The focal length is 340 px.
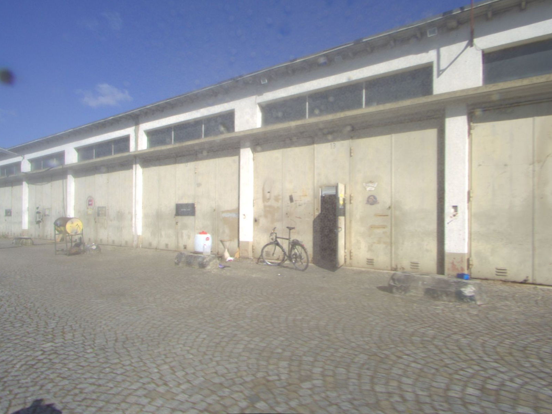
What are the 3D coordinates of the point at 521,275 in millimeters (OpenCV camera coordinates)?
(5000, 1337, 7095)

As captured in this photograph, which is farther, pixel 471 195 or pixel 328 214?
pixel 328 214

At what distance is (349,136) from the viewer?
9.22m

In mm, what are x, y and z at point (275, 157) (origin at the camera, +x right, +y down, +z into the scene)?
(-31, -1484, 10514)

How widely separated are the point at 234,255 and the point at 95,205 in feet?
30.6

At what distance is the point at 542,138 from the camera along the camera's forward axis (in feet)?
22.9

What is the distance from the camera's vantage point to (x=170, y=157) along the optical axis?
43.7ft

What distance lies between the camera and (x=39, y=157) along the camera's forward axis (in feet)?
66.8

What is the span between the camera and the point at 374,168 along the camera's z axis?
347 inches

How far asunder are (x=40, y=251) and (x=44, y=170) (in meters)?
8.15

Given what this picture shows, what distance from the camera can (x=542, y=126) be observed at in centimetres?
702

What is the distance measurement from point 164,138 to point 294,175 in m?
8.13

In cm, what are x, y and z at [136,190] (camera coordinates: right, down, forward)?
(-599, -66, 1433)

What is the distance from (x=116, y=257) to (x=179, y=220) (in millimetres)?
2610

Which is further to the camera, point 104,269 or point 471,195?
point 104,269

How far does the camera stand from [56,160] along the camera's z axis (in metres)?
19.0

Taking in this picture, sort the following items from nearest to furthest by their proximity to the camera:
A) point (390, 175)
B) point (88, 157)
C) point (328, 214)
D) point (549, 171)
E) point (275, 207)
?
1. point (549, 171)
2. point (390, 175)
3. point (275, 207)
4. point (328, 214)
5. point (88, 157)

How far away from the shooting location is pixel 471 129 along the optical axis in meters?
7.68

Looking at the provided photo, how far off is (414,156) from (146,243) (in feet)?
35.6

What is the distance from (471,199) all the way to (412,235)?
1.45m

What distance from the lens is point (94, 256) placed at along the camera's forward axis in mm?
11501

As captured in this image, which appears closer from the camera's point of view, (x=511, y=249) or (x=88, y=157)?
(x=511, y=249)

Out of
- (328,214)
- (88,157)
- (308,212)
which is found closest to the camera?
(308,212)
